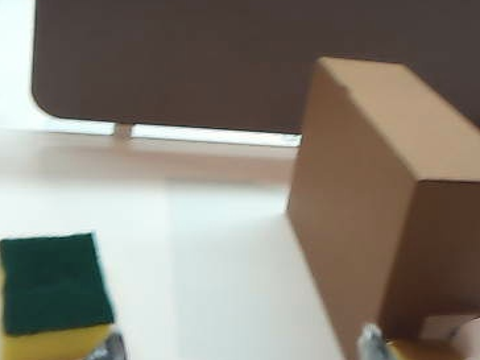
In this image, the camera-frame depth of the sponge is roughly 405 millimetres.
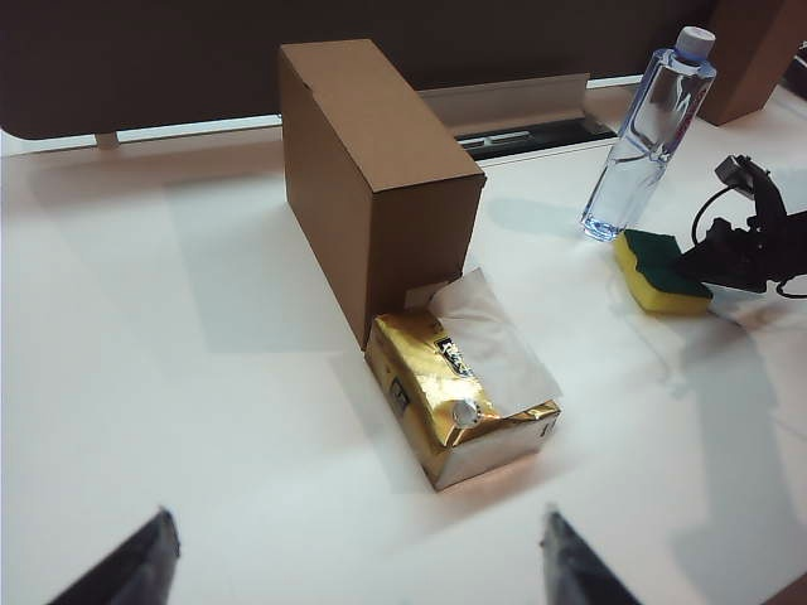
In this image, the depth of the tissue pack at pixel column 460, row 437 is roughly 396 millimetres.
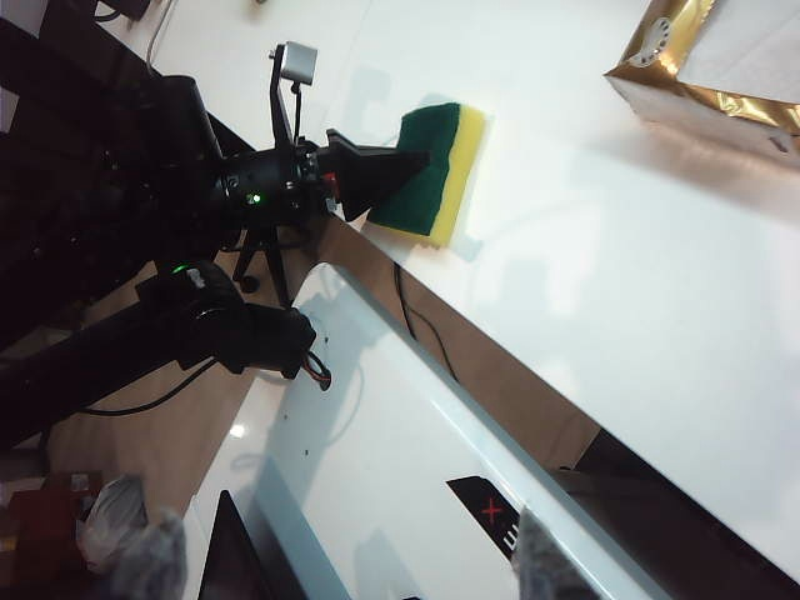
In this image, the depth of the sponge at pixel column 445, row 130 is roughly 446 millimetres.
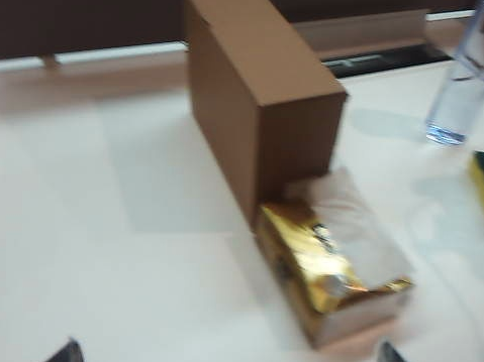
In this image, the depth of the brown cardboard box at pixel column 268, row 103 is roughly 396 millimetres.
